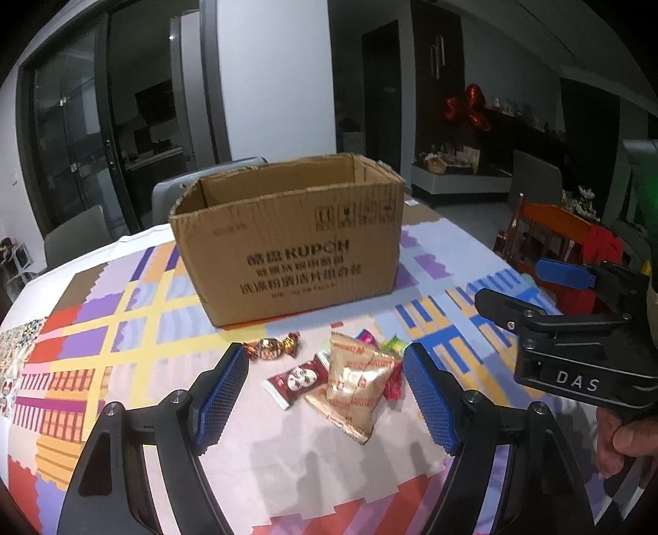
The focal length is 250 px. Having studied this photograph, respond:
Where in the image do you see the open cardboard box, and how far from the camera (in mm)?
(288, 243), 235 mm

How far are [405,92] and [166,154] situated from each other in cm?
287.9

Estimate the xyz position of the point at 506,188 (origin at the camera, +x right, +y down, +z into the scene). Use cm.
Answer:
(211.0, -106.5, 227.0)

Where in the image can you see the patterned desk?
(103,329)

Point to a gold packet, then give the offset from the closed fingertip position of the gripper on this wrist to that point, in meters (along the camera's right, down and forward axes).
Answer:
(353,382), offset (0.021, 0.044, 0.051)

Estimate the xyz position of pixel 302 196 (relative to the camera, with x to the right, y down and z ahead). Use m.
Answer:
(-0.020, -0.071, 0.210)

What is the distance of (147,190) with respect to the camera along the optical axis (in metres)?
2.611

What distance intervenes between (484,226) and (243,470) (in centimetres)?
248.3

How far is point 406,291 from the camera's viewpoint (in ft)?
1.055

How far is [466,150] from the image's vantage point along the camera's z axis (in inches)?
81.83

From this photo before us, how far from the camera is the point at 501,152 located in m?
2.222

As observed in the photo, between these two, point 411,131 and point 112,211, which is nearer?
point 112,211

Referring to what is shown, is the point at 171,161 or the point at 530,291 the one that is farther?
the point at 171,161

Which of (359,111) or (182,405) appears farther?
(359,111)

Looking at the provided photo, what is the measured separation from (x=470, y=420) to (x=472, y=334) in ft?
0.746

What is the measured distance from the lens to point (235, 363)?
4.02 inches

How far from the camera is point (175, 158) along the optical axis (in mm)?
2540

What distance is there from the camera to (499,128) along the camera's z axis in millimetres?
2009

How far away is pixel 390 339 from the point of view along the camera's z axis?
10.38 inches

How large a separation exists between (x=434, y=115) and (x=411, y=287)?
8.223 feet
